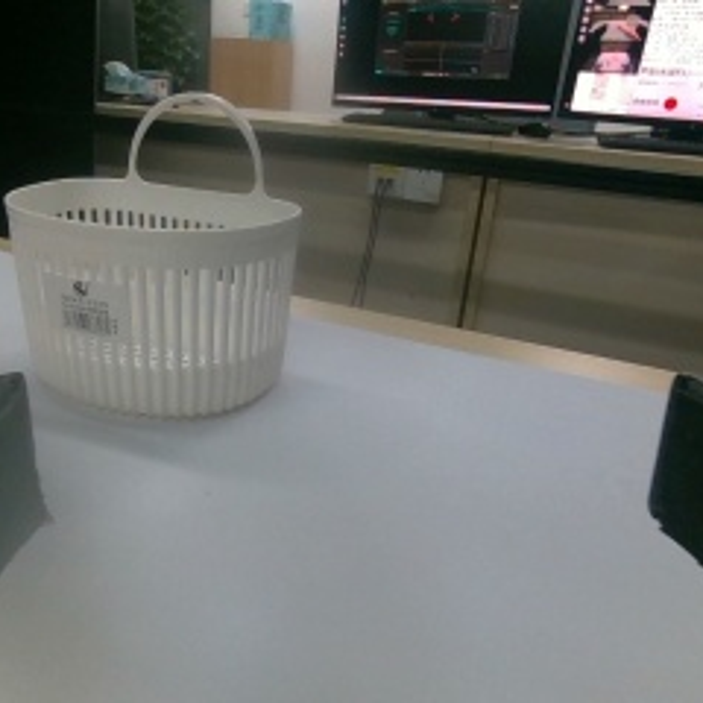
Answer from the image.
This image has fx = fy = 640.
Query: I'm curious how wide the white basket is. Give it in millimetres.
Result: 146mm.
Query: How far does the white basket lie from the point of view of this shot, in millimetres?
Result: 297mm.
